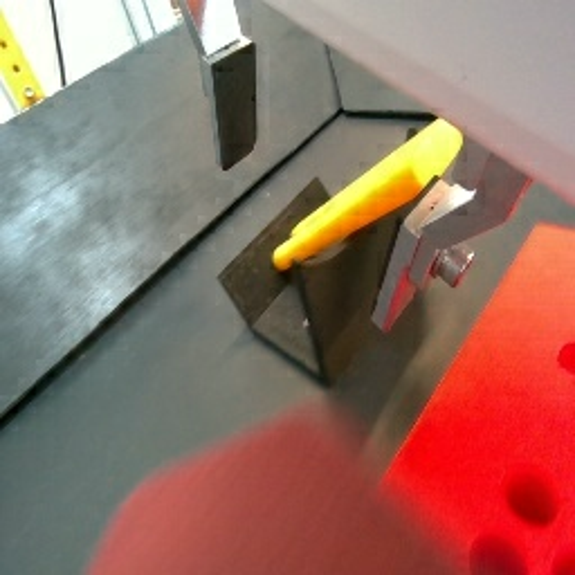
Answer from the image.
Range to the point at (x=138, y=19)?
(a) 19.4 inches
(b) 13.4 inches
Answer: a
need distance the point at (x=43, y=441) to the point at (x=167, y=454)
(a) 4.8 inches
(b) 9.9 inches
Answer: a
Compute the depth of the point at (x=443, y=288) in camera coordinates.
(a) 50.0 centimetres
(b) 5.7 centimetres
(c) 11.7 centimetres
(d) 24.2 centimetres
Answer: d
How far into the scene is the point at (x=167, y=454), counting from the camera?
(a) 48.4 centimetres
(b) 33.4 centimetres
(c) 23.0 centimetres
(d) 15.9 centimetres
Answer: c
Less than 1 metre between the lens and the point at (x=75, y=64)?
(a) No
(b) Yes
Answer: b
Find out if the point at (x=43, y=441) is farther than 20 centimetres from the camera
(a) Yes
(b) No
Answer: a
